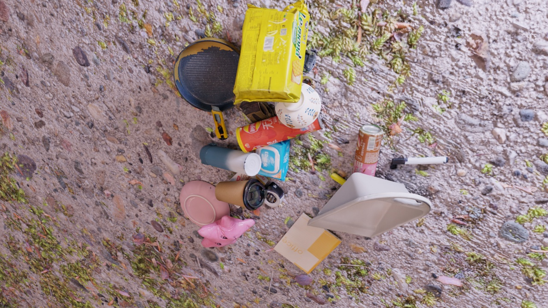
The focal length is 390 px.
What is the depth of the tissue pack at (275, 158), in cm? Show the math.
Edge pixels: (283, 140), (283, 181)
Physical size parallel to the image plane ≈ 11.3 cm
Size in the image = 181 - 140 = 41 px
Distance from the camera = focal length × physical size / size in the image = 390 × 11.3 / 41 = 107.5 cm
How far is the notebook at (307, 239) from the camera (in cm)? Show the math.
Edge pixels: (327, 230), (297, 267)
Physical size parallel to the image plane ≈ 14.9 cm
Size in the image = √((327 - 297)² + (267 - 230)²) = 48 px
Distance from the camera = focal length × physical size / size in the image = 390 × 14.9 / 48 = 121.1 cm
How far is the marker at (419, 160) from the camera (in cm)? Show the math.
Edge pixels: (392, 162), (448, 159)
Physical size parallel to the image plane ≈ 13.8 cm
Size in the image = √((448 - 392)² + (162 - 159)²) = 56 px
Distance from the camera = focal length × physical size / size in the image = 390 × 13.8 / 56 = 96.1 cm
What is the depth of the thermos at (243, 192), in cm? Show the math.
Edge pixels: (215, 194), (264, 194)
Physical size parallel to the image plane ≈ 14.6 cm
Size in the image = 264 - 215 = 49 px
Distance from the camera = focal length × physical size / size in the image = 390 × 14.6 / 49 = 116.2 cm
